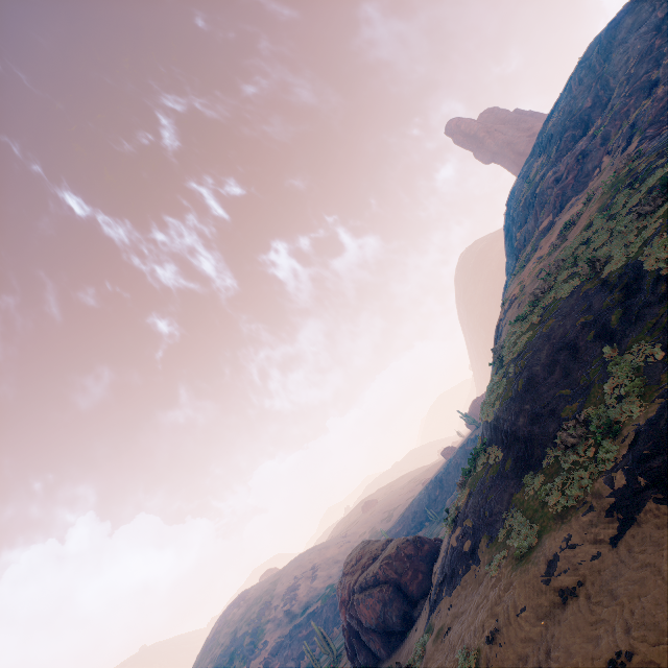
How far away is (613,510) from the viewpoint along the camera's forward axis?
8125 mm

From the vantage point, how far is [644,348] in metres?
10.0

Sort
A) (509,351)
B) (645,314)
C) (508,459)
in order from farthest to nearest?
(509,351), (508,459), (645,314)

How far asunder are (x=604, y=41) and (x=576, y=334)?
4596cm

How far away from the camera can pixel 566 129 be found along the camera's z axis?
3872 centimetres

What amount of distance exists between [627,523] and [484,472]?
7.40 meters

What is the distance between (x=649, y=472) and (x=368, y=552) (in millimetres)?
19671

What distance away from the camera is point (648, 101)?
85.0ft

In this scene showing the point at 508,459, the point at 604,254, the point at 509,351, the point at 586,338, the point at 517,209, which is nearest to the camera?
the point at 586,338

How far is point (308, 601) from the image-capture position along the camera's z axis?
201 ft

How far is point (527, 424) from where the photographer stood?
13289 millimetres

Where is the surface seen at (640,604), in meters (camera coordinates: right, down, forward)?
(5.51, 4.88, 6.01)

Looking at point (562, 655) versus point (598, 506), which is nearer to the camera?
point (562, 655)

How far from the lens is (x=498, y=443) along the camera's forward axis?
15.0 m

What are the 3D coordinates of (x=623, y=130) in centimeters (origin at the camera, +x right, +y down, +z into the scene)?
(2366, -1658, 2728)

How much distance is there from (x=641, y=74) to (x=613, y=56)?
991cm

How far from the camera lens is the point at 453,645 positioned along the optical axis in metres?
10.6

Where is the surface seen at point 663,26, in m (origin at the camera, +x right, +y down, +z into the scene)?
(28.81, -26.89, 29.22)

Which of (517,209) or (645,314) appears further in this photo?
(517,209)

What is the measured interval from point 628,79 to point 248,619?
98554mm

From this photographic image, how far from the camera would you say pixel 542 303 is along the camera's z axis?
56.4ft

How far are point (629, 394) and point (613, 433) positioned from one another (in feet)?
4.60

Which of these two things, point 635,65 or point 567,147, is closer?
point 635,65
